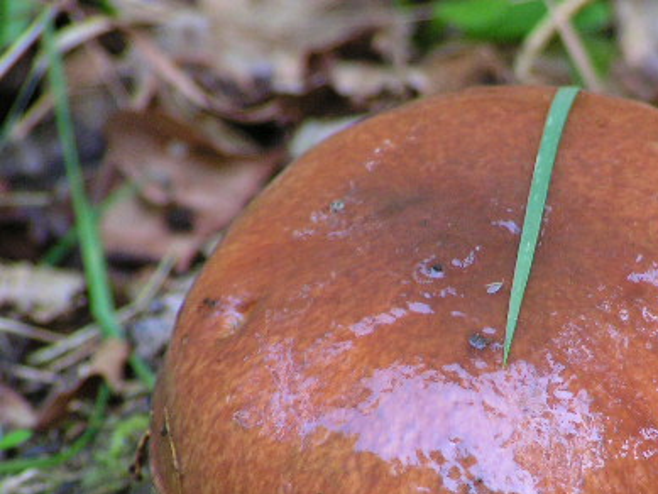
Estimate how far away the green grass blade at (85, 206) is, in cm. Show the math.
Opposite edges: (45, 30), (146, 387)
Real span ≈ 6.6 cm
Span in pixels = √((146 − 45)² + (387 − 30)²) = 371 px
Focal length ≈ 7460 px
Distance = focal length × real span / span in pixels = 7460 × 6.6 / 371 = 132.7 cm
